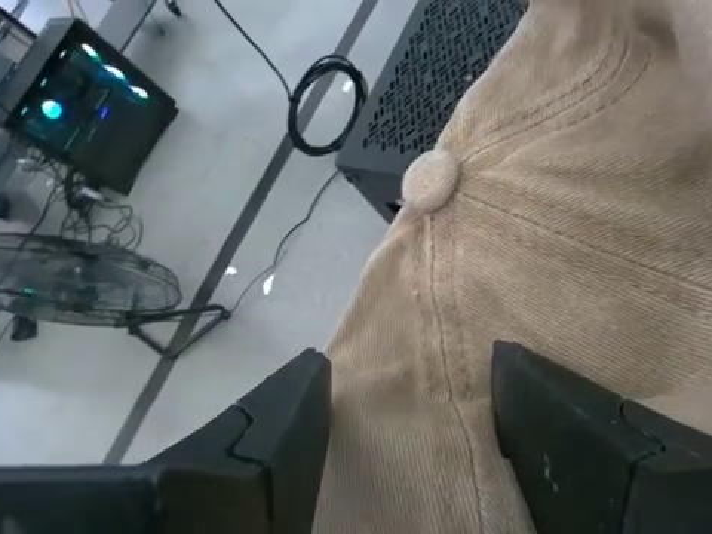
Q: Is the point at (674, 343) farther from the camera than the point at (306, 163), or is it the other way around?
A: the point at (306, 163)
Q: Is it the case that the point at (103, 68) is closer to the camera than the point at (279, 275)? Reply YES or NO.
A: NO
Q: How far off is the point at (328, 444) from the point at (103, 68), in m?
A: ~2.14 metres
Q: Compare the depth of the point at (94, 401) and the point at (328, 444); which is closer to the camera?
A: the point at (328, 444)
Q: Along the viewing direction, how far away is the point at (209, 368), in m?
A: ~1.37 metres
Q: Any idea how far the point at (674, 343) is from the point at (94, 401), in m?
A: ~1.82 metres
